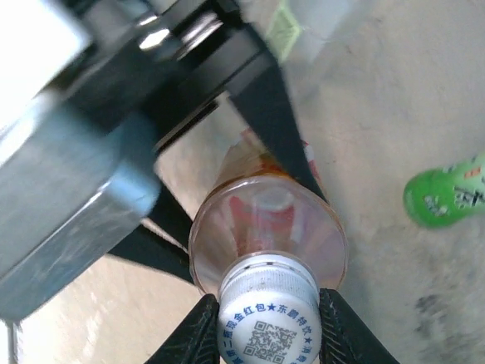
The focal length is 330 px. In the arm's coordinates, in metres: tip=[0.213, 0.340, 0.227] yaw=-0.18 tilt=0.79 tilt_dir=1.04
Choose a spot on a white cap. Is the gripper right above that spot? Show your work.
White cap: pixel (268, 335)
Spot straight below the gripper: (194, 289)
Offset right in the picture ≈ -0.005 m (measured in the arm's xy plane; from this camera angle, the point appears right of the landing spot)
Offset up in the picture ≈ -0.004 m
Picture right, in the arm's axes = (cos(yaw), sin(yaw)) = (cos(-0.18), sin(-0.18)) = (0.984, -0.179)
Picture up, in the arm's axes = (-sin(yaw), cos(yaw)) = (0.179, 0.984)
Move = offset right × picture right + offset up × picture up = -0.005 × (0.984, -0.179) + (-0.004) × (0.179, 0.984) = (-0.006, -0.003) m
New position = tip + move = (0.213, 0.340) + (-0.006, -0.003) = (0.207, 0.337) m
Length of the move = √((-0.006)² + (-0.003)²) = 0.007 m
Lined up (within 0.02 m)? 0.007 < 0.02, so yes
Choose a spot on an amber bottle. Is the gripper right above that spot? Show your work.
Amber bottle: pixel (267, 220)
Spot straight below the gripper: (194, 289)
Offset right in the picture ≈ 0.006 m
Offset up in the picture ≈ 0.031 m
Picture right, in the arm's axes = (cos(yaw), sin(yaw)) = (cos(-0.18), sin(-0.18)) = (0.984, -0.179)
Picture up, in the arm's axes = (-sin(yaw), cos(yaw)) = (0.179, 0.984)
Move = offset right × picture right + offset up × picture up = 0.006 × (0.984, -0.179) + 0.031 × (0.179, 0.984) = (0.011, 0.029) m
New position = tip + move = (0.213, 0.340) + (0.011, 0.029) = (0.224, 0.369) m
Length of the move = √(0.011² + 0.029²) = 0.031 m
Lined up (within 0.02 m)? 0.031 ≥ 0.02, so no
